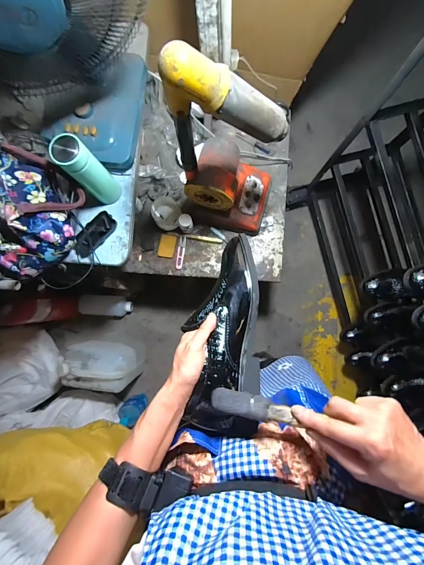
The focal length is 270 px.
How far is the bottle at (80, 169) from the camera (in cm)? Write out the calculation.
Endpoints: (53, 138), (117, 201)
Physical size ≈ 19.7 cm
Size in pixels = sqrt((117 - 53)^2 + (201 - 138)^2) = 90 px
Distance = focal length * physical size / size in pixels = 270 * 19.7 / 90 = 59.1 cm
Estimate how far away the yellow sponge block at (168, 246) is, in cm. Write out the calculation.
Endpoints: (169, 234), (164, 258)
Physical size ≈ 7.7 cm
Size in pixels = sqrt((169 - 164)^2 + (258 - 234)^2) = 25 px
Distance = focal length * physical size / size in pixels = 270 * 7.7 / 25 = 83.2 cm
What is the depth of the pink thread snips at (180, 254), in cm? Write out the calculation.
Endpoints: (183, 235), (177, 270)
Physical size ≈ 11.1 cm
Size in pixels = sqrt((183 - 177)^2 + (270 - 235)^2) = 36 px
Distance = focal length * physical size / size in pixels = 270 * 11.1 / 36 = 83.2 cm
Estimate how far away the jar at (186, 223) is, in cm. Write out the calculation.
Endpoints: (185, 213), (185, 233)
Physical size ≈ 6.3 cm
Size in pixels = 233 - 213 = 20 px
Distance = focal length * physical size / size in pixels = 270 * 6.3 / 20 = 85.0 cm
